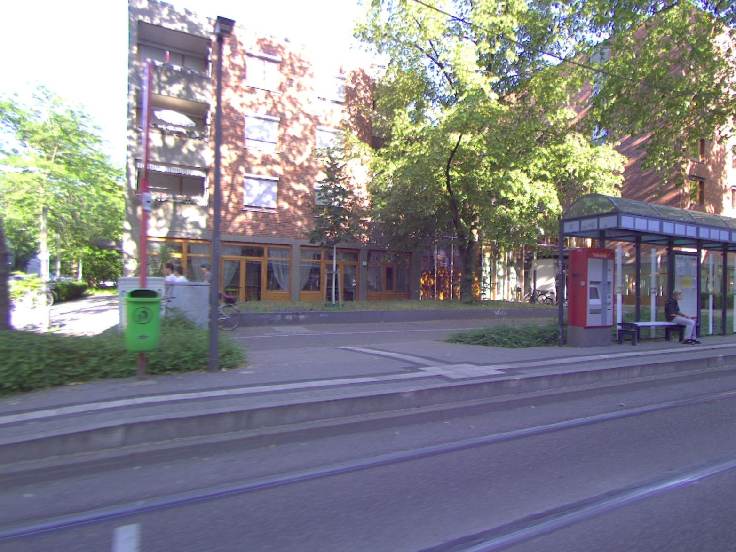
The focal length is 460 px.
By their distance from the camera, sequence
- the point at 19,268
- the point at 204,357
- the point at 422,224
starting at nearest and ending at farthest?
the point at 204,357
the point at 19,268
the point at 422,224

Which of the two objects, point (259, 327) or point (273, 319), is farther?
point (273, 319)

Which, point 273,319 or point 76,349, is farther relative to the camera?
point 273,319

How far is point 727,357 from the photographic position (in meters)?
8.29

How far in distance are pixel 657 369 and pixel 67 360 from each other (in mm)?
8441

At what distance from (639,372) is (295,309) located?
1038cm

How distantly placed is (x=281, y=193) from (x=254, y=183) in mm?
1460

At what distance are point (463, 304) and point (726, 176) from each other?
98.8 feet

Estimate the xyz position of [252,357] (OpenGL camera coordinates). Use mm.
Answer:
(-1813, -1231, -7390)

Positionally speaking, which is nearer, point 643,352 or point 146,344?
point 146,344

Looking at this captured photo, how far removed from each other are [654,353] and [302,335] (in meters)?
7.58

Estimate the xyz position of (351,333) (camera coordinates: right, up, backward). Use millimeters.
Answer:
(-435, -1437, -12133)

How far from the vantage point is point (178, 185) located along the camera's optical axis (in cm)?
2416

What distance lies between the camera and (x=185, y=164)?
22720 mm

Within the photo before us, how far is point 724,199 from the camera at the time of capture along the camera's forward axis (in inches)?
1346

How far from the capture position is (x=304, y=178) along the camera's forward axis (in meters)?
25.1

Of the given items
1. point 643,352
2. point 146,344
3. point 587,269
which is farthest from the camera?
point 587,269

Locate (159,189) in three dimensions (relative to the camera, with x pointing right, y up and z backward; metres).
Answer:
(-10.30, 4.10, -23.71)

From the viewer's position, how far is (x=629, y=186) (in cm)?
3445

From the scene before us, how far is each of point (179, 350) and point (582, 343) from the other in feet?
23.8

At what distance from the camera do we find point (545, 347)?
8.31 metres

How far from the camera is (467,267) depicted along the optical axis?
22513 mm

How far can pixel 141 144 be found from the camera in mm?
5660
